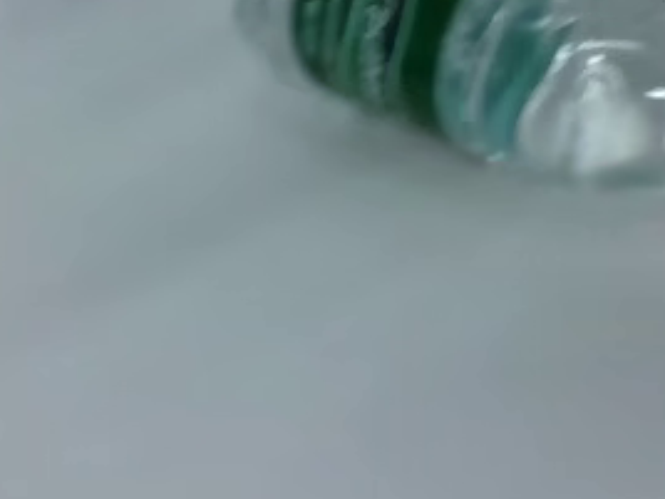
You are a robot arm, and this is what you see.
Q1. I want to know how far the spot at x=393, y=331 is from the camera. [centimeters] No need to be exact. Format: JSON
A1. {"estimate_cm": 40}

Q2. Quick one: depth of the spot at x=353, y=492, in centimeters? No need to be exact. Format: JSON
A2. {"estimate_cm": 37}

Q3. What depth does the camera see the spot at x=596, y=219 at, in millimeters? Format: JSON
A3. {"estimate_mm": 403}

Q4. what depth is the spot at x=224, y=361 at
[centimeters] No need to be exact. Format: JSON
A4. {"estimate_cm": 41}

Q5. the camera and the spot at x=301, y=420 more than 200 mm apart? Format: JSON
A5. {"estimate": true}

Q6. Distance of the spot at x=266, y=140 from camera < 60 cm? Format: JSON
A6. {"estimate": true}

